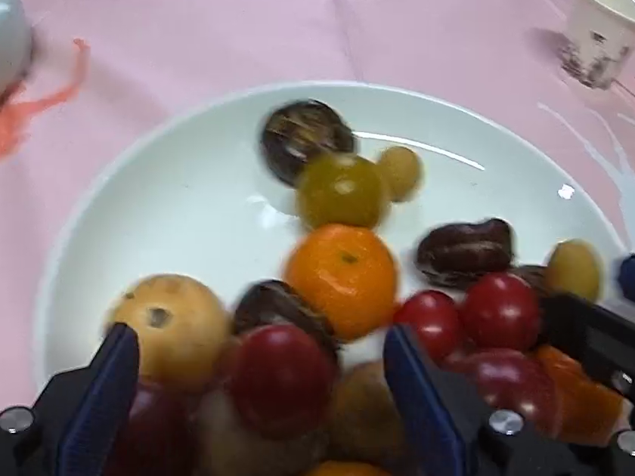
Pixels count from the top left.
When rendering a z-buffer whose values increase with distance from the camera, which has the smaller value, the red cherry tomato at pixel [430, 314] or the paper cup?
(A) the red cherry tomato
(B) the paper cup
(A)
To make 'the paper cup is ___ the camera than the small red tomato at pixel [279, 378]' false, which would you put in the blank, closer to or farther from?
(A) closer to
(B) farther from
(A)
In an upside-down mirrored copy of this picture, flipped only top to bottom, which half holds the paper cup: right or left?
(A) left
(B) right
(B)
Which half of the picture (right or left) would you mask so that the part of the white plate at pixel [190, 202] disappears?
(A) right
(B) left
(B)
Does the paper cup sit sideways between the small red tomato at pixel [279, 378] and the image's right edge?
(A) no
(B) yes
(B)
